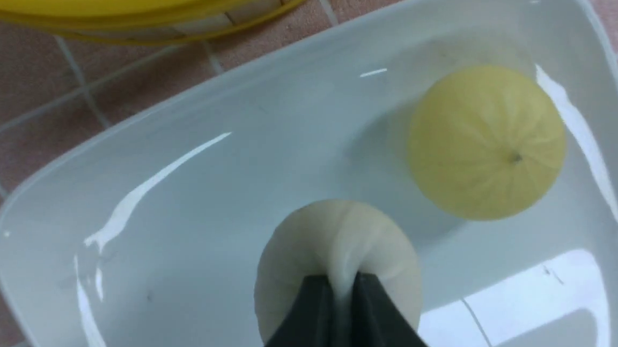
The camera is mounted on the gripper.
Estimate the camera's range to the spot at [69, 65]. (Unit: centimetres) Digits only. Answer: 19.1
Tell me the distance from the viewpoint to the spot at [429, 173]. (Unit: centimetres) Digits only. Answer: 15.4
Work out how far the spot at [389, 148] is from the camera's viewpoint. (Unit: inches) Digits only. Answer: 7.5
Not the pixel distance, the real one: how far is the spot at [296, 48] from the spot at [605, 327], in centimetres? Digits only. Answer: 17.5
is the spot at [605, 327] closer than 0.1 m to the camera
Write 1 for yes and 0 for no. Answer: 0
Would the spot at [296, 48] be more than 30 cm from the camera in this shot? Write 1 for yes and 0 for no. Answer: 0
